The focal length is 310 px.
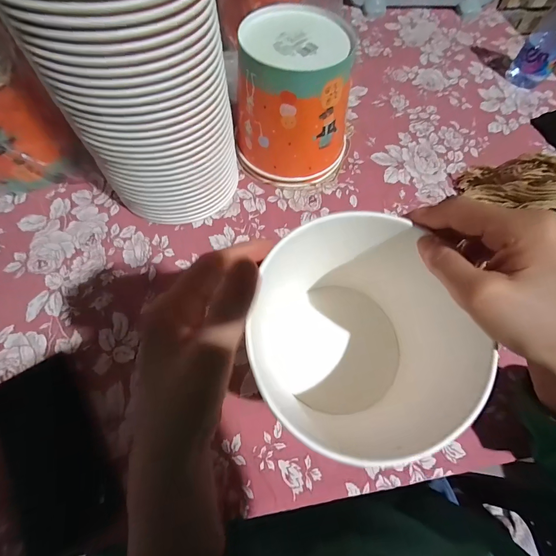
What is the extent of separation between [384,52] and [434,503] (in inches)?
29.21

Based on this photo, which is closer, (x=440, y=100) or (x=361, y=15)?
(x=440, y=100)

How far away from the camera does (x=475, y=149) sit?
475 millimetres

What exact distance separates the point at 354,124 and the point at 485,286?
413 mm

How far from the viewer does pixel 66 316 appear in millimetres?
346

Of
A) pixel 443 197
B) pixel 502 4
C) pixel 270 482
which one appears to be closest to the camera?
pixel 270 482

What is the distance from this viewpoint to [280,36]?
356mm

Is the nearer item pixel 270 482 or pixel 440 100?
pixel 270 482

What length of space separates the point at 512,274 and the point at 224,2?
0.577m

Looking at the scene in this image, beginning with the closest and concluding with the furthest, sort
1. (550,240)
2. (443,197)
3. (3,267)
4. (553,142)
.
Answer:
(550,240)
(3,267)
(443,197)
(553,142)

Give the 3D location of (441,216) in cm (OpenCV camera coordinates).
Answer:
(11.0, -4.2, 20.5)

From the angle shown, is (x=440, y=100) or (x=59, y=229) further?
(x=440, y=100)

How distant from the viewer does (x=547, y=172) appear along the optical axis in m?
0.352

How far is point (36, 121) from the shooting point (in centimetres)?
35.6

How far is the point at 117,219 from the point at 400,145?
1.409 ft

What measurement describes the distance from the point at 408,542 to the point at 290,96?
44.7 cm

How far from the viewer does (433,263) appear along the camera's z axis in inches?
7.95

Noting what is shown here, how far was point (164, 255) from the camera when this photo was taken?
0.383m

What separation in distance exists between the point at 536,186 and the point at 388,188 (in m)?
0.166

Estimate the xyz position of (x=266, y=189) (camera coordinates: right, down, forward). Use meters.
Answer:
(-0.016, -0.125, 0.433)

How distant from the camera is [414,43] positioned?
23.93 inches

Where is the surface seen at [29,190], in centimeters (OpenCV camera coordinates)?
(-33.9, -12.0, 42.3)

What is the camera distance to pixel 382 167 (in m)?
0.456
